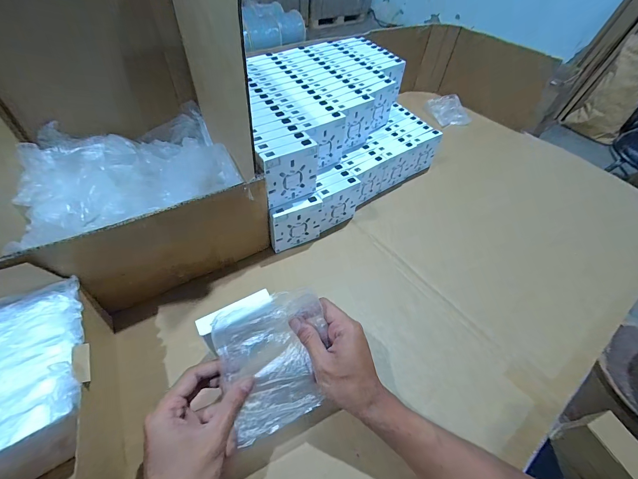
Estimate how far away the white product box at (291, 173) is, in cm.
44.2
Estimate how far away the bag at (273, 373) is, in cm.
31.5
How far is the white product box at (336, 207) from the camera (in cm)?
53.2
